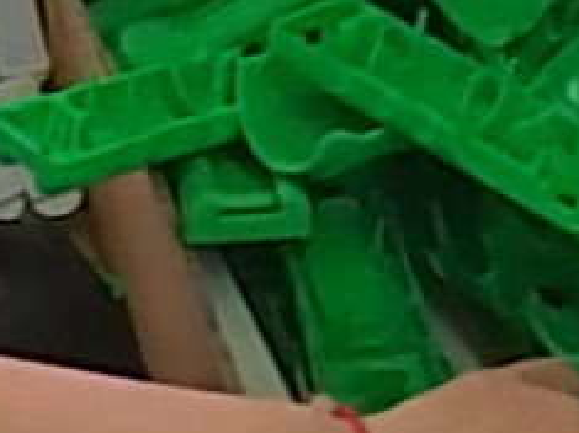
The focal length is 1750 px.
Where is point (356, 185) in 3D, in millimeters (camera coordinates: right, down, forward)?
(22, -10, 584)

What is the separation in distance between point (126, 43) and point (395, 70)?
4.54 inches

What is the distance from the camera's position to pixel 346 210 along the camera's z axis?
57.5 centimetres

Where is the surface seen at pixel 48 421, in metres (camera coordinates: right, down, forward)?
(-0.049, 0.042, 0.350)

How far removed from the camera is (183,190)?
54.5 centimetres

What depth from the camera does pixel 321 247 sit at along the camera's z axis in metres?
0.57

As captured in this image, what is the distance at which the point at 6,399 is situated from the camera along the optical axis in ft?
1.16

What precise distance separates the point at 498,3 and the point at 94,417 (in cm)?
25.7

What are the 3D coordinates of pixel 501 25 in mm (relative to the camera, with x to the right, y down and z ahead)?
(68, -61, 566)

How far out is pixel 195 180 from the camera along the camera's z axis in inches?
21.48

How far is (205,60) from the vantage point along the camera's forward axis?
59.1cm

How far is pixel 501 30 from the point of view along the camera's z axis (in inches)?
22.30

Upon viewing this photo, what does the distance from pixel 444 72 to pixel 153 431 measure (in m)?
0.22

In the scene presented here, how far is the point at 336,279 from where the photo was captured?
56.8 cm

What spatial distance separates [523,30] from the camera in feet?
1.88
